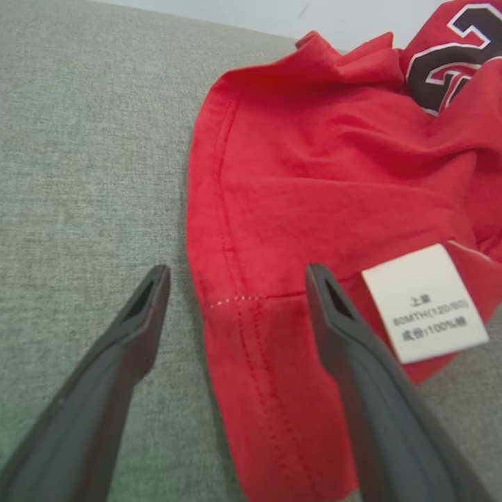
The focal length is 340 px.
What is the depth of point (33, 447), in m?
0.055
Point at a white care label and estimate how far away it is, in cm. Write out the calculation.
Position in the image: (433, 323)
Opposite edges: (404, 255), (445, 353)
Size in the image = √((445 − 404)² + (353 − 255)²) = 106 px
Physical size ≈ 2.9 cm
Distance = focal length × physical size ÷ size in the image = 340 × 2.9 ÷ 106 = 9.3 cm
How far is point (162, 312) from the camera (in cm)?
9.2
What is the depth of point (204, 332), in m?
0.107
